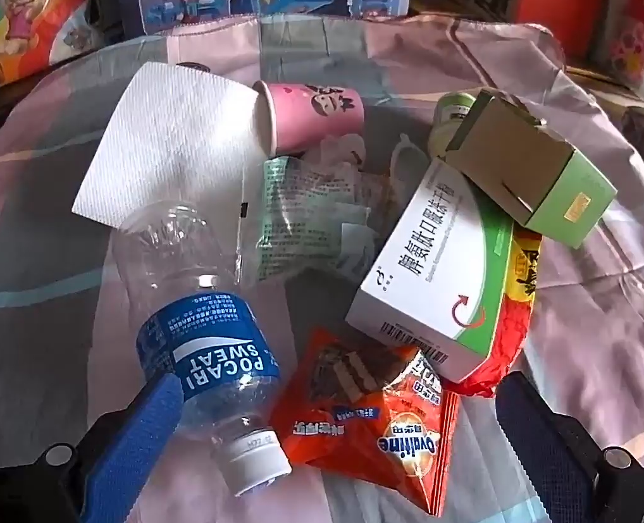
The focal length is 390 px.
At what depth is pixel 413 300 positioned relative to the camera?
186 mm

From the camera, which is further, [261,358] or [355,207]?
[355,207]

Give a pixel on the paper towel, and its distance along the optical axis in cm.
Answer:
(157, 149), 27.7 cm

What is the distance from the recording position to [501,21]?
58.5cm

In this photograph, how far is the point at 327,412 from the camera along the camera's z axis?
174 millimetres

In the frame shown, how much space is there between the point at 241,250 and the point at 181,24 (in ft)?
1.337

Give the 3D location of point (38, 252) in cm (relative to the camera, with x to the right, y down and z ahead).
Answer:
(-24.5, -0.9, 27.1)

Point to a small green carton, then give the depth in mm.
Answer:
[531,168], 210 mm

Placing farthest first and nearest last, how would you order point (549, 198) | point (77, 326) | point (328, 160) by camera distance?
point (328, 160) > point (77, 326) > point (549, 198)

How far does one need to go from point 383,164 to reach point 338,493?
0.265 m

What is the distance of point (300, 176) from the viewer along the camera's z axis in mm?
274

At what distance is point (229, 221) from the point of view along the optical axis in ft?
0.945

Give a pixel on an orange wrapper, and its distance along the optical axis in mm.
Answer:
[380, 427], 161 mm

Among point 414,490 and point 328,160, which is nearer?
point 414,490

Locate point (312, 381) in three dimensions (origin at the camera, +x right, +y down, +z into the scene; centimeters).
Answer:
(-0.5, 6.1, 19.1)

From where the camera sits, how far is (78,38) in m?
0.486

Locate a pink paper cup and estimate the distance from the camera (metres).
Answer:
(307,113), 0.291 metres

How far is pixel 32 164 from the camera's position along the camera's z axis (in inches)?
13.75

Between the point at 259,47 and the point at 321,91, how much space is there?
0.260 m

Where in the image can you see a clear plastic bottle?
[202, 326]

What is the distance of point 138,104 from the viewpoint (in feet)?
0.918

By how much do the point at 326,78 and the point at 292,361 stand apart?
35.6cm
